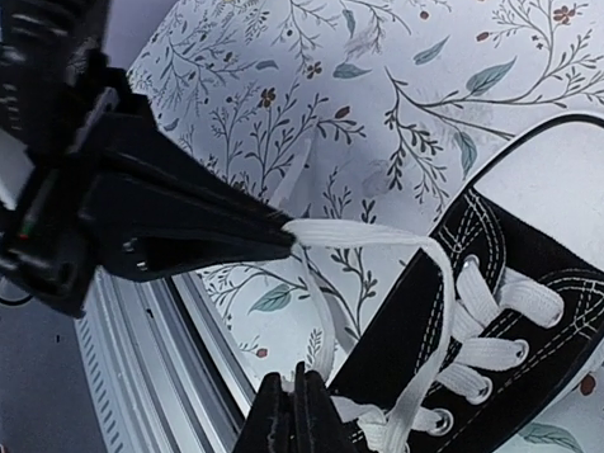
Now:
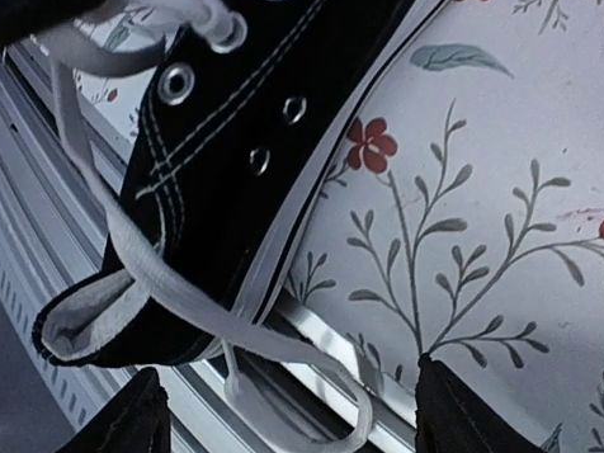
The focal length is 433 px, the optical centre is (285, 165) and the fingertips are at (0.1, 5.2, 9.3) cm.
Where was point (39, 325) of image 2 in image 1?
out of view
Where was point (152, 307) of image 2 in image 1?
out of view
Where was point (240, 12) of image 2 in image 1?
[407, 442]
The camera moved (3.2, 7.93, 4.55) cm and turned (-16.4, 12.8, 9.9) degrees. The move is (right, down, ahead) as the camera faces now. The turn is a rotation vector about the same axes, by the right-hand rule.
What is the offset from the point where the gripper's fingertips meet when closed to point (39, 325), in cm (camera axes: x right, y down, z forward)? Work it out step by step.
Match in image 1: out of view, so can't triangulate
Estimated depth ≈ 10.7 cm
Right of the camera ≈ -7.2 cm
Down from the camera ≈ 4.7 cm
Offset = (right, down, depth) − fingertips = (-7.2, 4.7, 10.7) − (0.1, 5.2, 9.3) = (-7.3, -0.5, 1.4) cm
Is that point where the fingertips would close? no
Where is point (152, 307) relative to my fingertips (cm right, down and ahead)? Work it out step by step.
Match in image 1: out of view, so can't triangulate
Estimated depth ≈ 11.1 cm
Right of the camera ≈ -3.7 cm
Down from the camera ≈ 3.9 cm
Offset = (right, down, depth) − fingertips = (-3.7, 3.9, 11.1) − (0.1, 5.2, 9.3) = (-3.8, -1.3, 1.8) cm
Is that point where the fingertips would close? no
